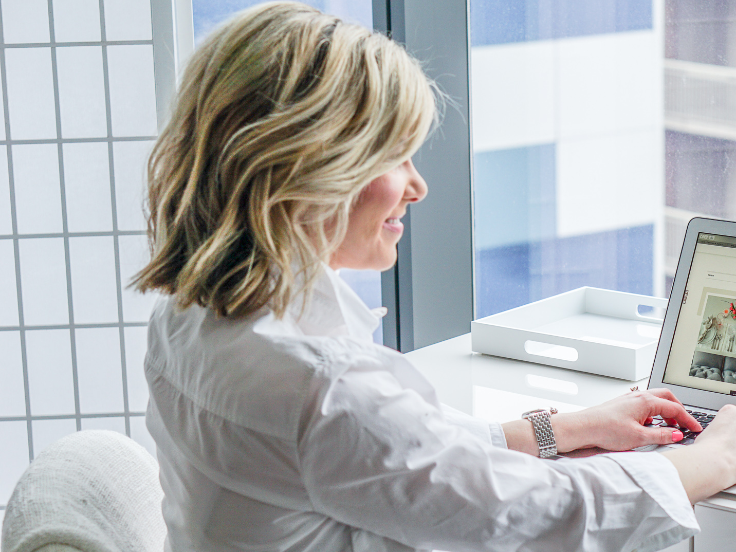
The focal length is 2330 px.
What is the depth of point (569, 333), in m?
2.851
